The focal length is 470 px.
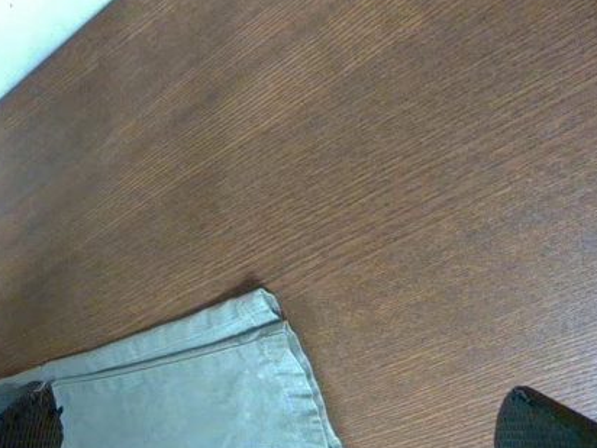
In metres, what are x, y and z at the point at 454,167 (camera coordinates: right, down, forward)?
(0.089, -0.032, 0.273)

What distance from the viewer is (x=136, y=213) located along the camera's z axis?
34.2 centimetres

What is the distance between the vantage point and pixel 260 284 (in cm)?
31.2

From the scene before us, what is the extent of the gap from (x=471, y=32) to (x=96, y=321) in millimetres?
324

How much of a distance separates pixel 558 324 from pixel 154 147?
0.916ft

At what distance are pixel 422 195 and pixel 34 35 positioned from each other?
1.011ft

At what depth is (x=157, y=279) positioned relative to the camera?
0.34 m

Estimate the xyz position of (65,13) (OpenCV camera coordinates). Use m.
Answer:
(-0.173, -0.156, 0.344)

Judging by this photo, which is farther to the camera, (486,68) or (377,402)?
(377,402)

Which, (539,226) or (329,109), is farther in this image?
(329,109)

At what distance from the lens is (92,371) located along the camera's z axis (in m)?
0.36

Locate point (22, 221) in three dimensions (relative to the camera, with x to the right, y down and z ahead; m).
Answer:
(-0.228, -0.002, 0.377)

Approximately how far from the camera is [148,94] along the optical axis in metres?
0.34

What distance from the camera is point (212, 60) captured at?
0.32 metres

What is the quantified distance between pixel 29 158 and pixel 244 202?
0.20 m

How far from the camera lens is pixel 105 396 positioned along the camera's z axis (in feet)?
1.16

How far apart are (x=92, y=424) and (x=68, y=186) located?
189 millimetres

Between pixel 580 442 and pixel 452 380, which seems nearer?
pixel 580 442

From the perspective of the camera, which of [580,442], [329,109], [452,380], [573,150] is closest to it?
[580,442]

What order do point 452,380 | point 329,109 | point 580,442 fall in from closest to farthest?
1. point 580,442
2. point 452,380
3. point 329,109

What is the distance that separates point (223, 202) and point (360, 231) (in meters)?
0.10

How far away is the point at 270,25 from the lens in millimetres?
307

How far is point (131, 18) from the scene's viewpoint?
341 millimetres
